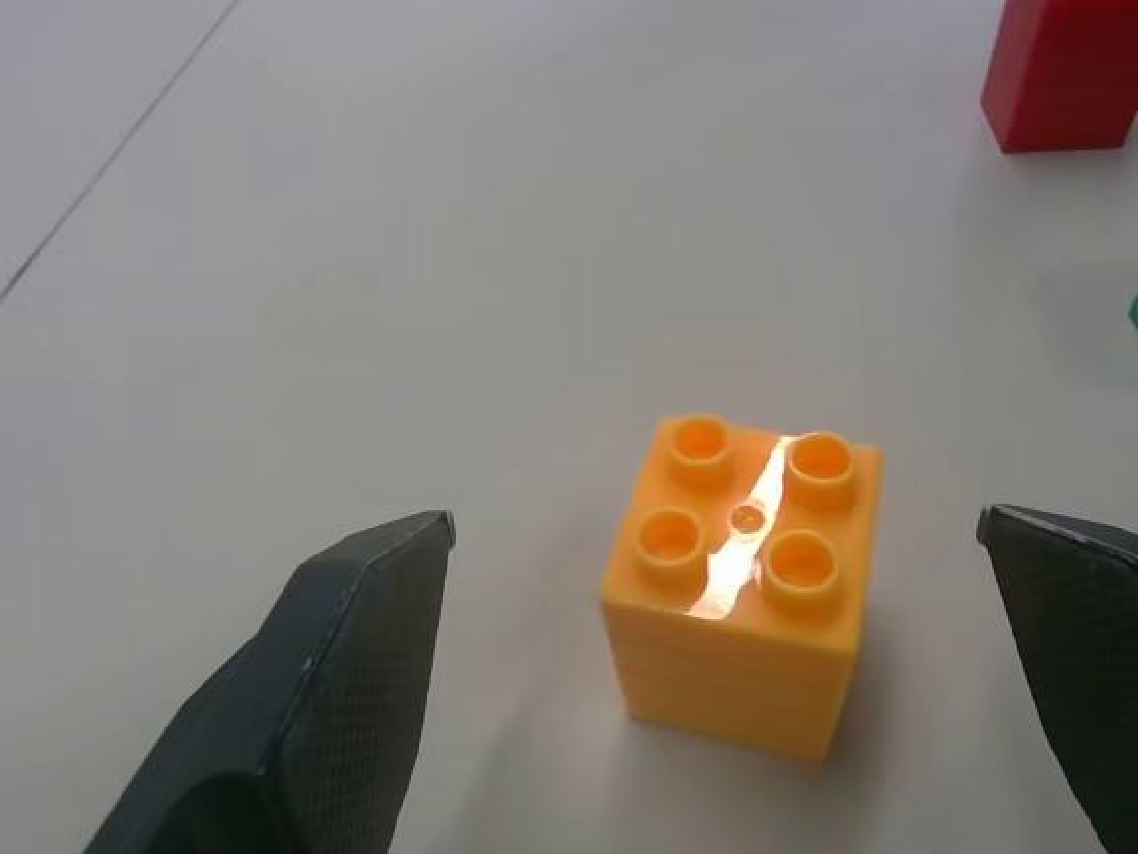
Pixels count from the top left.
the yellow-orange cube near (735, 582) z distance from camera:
0.099 m.
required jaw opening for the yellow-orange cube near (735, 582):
0.033 m.
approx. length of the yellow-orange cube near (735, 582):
0.046 m.
